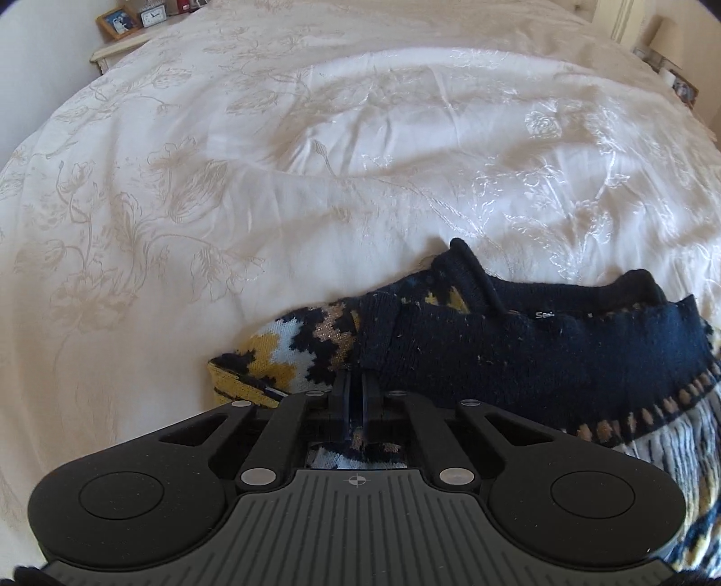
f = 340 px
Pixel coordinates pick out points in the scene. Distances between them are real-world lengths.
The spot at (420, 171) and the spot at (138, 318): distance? 0.218m.
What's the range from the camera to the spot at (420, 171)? 0.234m.
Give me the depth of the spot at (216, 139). 0.260m.
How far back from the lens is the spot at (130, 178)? 0.231m.
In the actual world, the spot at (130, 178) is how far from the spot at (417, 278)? 0.254m.
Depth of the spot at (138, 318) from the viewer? 0.171m.
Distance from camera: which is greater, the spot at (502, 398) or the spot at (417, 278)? The spot at (417, 278).
